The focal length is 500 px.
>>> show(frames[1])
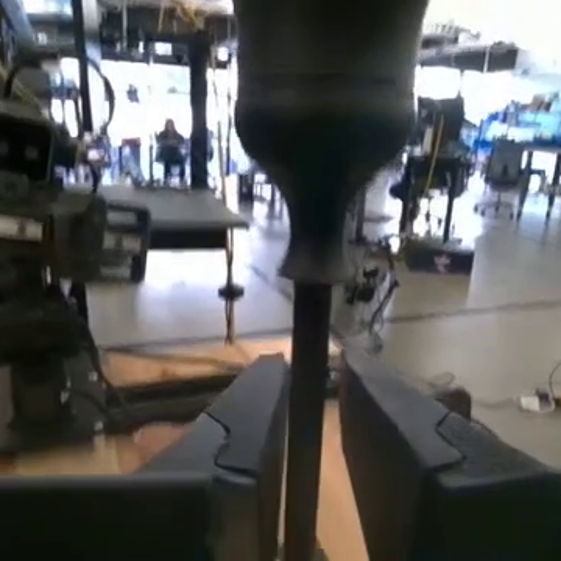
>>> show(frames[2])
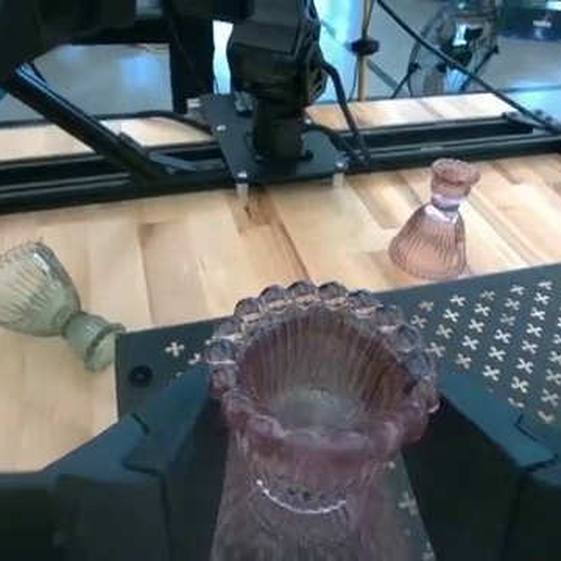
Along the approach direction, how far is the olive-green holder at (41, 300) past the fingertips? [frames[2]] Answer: 0.232 m
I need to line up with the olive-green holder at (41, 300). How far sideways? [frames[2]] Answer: left 0.170 m
